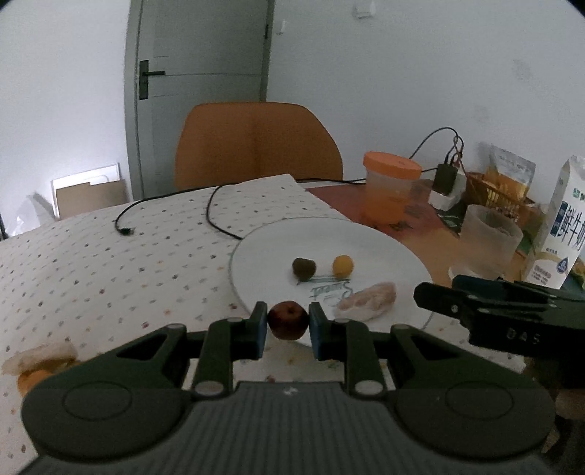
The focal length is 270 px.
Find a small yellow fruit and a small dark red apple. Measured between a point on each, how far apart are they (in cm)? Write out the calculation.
Small yellow fruit: pixel (343, 266), depth ~ 29.1 cm
Small dark red apple: pixel (288, 323), depth ~ 13.6 cm
Gap across the image ~ 6.1 cm
Depth gap = 29.1 - 13.6 = 15.5 cm
Total distance = sqrt(gap across the image**2 + depth gap**2) = sqrt(6.1**2 + 15.5**2) = 16.7 cm
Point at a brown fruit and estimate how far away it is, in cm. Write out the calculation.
Position in the image: (304, 268)
Edges: (292, 269), (316, 269)
Size in the image = 316 - 292 = 24 px
Actual size ~ 2.5 cm
Depth = focal length * actual size / size in the image = 270 * 2.5 / 24 = 28.1 cm
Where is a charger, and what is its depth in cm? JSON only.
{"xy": [446, 179], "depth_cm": 51.8}
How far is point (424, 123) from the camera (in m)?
0.75
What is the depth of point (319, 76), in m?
1.12
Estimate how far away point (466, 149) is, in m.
0.65
